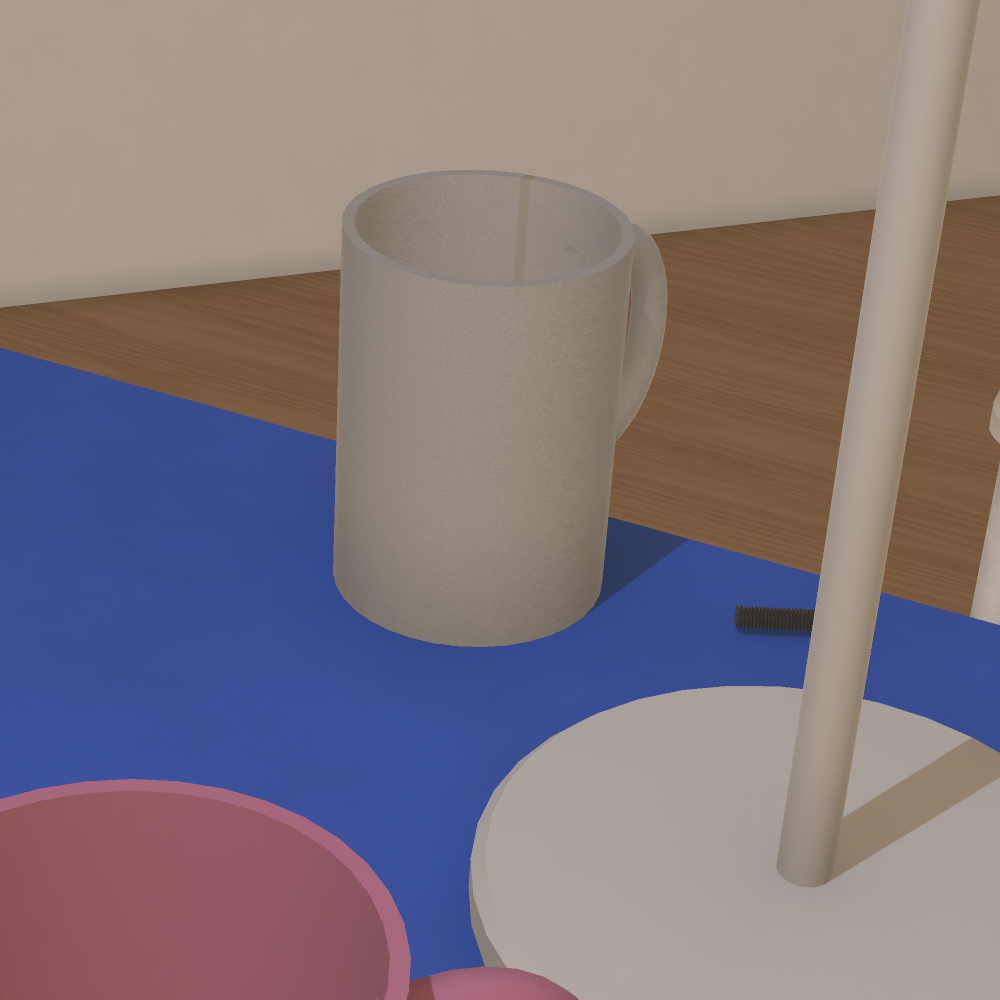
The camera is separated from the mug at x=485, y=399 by 53.9cm.
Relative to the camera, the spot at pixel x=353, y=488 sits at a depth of 57.1cm.
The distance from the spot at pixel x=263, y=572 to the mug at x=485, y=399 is 9.5cm.
